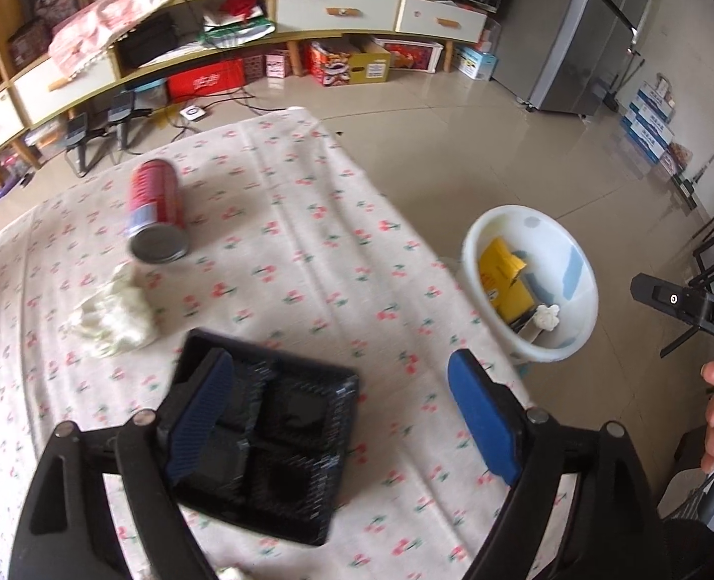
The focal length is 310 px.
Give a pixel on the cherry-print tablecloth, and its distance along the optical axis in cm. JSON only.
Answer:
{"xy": [302, 257], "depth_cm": 24.5}

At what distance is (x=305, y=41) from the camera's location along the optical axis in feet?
2.776

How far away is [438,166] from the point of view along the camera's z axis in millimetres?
812

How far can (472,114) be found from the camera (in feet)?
3.341

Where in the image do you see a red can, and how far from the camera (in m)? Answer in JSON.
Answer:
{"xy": [157, 212], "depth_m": 0.191}

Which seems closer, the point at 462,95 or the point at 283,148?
the point at 283,148

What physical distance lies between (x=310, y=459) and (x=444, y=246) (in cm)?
59.2

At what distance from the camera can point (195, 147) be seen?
0.285 metres

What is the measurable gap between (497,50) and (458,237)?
1258mm

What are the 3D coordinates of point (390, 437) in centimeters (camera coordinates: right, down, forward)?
(2.4, 10.0, 19.3)

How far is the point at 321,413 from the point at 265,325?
0.075m

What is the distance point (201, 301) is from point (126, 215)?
13.8cm

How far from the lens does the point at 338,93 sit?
3.059ft

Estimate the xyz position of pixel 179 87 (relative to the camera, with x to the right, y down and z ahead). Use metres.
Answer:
(-0.608, -0.696, 0.768)

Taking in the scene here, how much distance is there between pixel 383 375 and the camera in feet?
0.695

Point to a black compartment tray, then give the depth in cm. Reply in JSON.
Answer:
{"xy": [272, 453], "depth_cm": 17.6}

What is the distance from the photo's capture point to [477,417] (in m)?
0.088

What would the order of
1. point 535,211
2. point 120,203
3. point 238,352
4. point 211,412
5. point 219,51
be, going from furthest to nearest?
1. point 219,51
2. point 535,211
3. point 120,203
4. point 238,352
5. point 211,412

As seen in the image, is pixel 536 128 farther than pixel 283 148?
Yes

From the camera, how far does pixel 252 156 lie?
0.942ft
